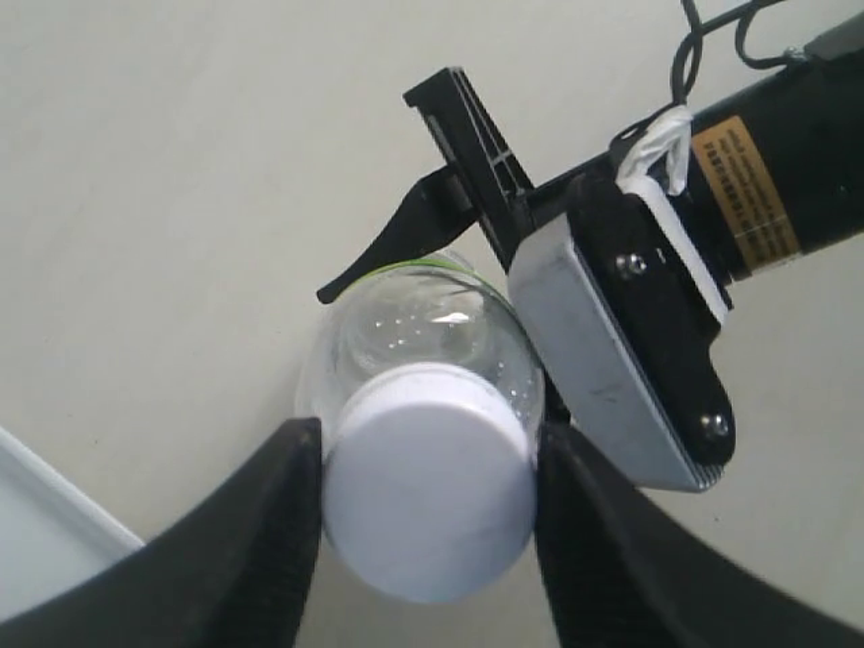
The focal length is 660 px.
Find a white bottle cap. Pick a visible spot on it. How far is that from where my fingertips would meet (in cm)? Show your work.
Where the fingertips would meet: at (438, 471), depth ≈ 12.0 cm
White bottle cap: at (419, 442), depth ≈ 10.8 cm
Forward = object depth - fingertip depth = 10.8 - 12.0 = -1.2 cm
Right of the fingertips ≈ -0.3 cm
Down from the fingertips ≈ -0.8 cm
Straight-line distance = √(forward² + right² + down²) = √((-1.2)² + (-0.3)² + (-0.8)²) = 1.5 cm
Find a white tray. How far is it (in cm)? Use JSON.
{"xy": [58, 539], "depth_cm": 32.9}
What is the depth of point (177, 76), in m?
0.363
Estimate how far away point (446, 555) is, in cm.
9.0
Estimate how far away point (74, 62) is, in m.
0.361
